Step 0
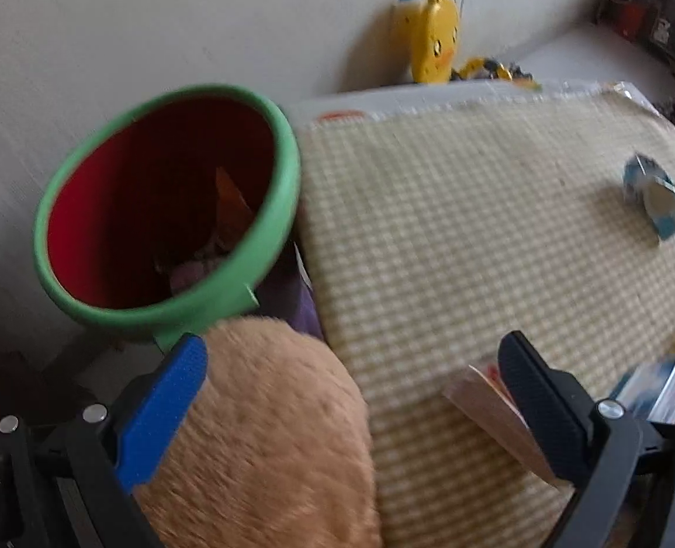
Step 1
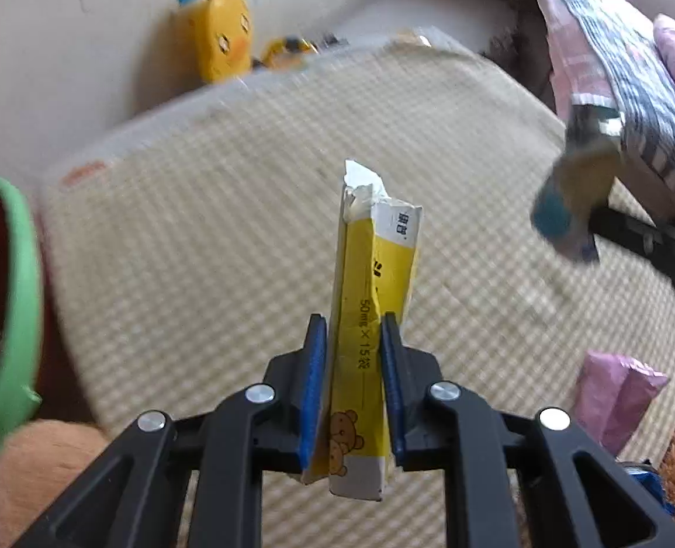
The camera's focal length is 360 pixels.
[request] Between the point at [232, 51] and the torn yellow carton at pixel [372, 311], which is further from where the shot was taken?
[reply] the point at [232, 51]
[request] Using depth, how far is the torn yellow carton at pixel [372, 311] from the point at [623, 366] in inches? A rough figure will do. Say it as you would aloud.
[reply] nine inches
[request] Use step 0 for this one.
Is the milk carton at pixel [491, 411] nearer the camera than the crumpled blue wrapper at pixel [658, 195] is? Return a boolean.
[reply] true
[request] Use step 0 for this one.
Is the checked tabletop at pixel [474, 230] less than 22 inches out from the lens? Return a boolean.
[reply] true
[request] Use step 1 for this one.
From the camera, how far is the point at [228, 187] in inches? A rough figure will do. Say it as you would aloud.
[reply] ten inches
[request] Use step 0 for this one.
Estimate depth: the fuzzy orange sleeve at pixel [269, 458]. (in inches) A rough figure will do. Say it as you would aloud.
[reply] five inches
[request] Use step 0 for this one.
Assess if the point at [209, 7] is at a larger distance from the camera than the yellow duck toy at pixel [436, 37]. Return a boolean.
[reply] false
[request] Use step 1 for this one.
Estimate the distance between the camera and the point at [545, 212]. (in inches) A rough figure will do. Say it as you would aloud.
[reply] six inches
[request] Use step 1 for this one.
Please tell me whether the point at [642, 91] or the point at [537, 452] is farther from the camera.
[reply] the point at [642, 91]
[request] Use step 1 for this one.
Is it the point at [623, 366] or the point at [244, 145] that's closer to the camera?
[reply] the point at [623, 366]
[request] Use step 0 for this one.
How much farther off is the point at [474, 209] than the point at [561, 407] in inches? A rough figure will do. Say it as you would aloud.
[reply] eight inches
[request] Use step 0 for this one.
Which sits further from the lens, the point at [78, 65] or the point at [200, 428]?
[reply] the point at [78, 65]
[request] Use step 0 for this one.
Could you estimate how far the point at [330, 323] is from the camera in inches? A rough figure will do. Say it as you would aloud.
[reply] nine inches
